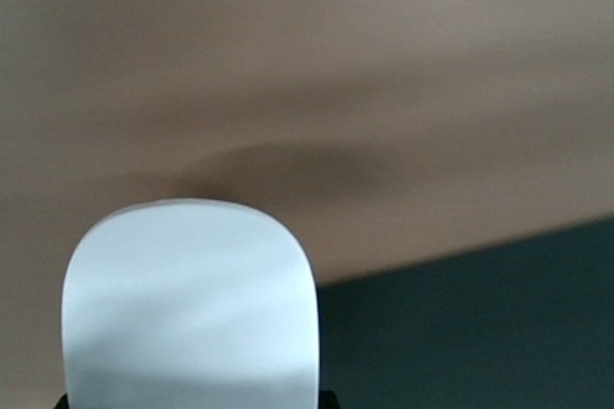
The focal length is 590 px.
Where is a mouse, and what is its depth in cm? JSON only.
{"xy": [190, 323], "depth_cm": 13.7}
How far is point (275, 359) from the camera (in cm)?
14.0
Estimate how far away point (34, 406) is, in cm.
20.0
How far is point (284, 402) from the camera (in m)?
0.143
